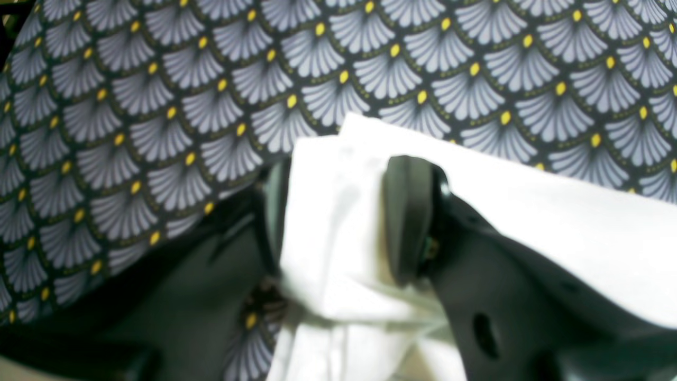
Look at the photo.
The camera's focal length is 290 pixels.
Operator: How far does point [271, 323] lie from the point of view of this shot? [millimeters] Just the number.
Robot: 123
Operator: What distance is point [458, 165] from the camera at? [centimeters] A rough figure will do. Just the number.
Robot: 13
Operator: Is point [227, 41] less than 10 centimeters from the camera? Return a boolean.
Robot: false
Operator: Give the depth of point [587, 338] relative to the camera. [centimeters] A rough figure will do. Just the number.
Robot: 5
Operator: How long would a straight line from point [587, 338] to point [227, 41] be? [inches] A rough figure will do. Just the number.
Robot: 7
